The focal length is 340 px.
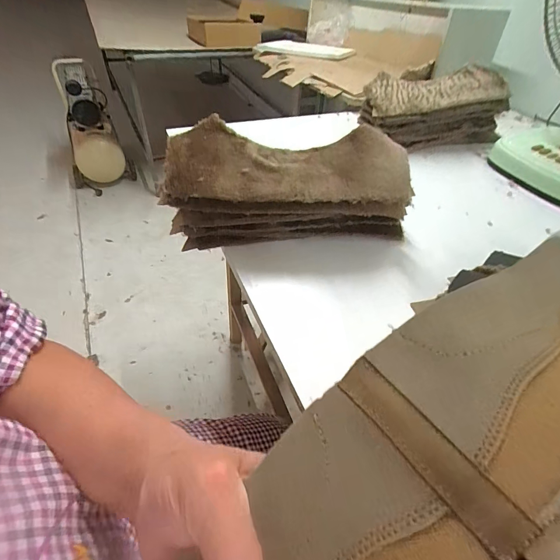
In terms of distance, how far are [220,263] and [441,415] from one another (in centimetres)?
142.0

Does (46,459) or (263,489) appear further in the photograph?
(46,459)

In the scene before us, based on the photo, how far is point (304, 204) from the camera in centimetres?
46.3

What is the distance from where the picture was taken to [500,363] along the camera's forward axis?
162mm

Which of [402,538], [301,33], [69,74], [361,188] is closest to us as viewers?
[402,538]

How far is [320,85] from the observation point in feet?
3.468

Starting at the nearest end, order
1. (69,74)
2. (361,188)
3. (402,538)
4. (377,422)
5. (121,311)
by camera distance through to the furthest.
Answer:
(402,538) → (377,422) → (361,188) → (121,311) → (69,74)

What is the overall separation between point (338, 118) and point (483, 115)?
1.172 feet

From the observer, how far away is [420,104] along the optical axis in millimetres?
767

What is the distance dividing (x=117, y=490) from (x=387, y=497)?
0.515 feet

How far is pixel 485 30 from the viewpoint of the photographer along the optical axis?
984 mm

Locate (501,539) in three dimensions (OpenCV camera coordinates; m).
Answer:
(0.081, 0.094, 0.124)

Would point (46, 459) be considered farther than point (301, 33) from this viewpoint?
No

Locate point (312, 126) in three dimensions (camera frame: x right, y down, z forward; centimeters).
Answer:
(9.2, -43.0, 95.5)

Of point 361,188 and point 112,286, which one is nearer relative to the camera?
point 361,188

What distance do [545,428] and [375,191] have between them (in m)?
0.382

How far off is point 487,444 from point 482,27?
1255 mm

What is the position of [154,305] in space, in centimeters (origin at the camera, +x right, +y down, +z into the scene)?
(-49.6, 10.0, 134.7)

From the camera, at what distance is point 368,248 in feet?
1.854

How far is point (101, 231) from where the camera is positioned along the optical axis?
63.48 inches

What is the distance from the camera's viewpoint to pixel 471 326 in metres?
0.182

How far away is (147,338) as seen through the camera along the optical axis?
124.2 cm

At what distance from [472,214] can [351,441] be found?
61.6cm
